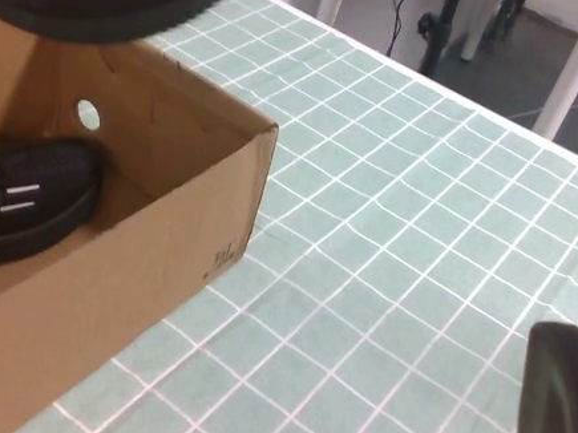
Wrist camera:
relative depth the spot at (364, 84) wrt the spot at (457, 280): 0.183 metres.
the spot at (565, 44) depth (from camera): 2.515 metres.
the spot at (508, 37) distance to camera: 2.469 metres.
nearest to cam (the box at (132, 266)|the spot at (355, 384)): The box at (132, 266).
depth at the spot at (509, 43): 2.437 metres.
the spot at (51, 349) camera distance: 0.429 metres.
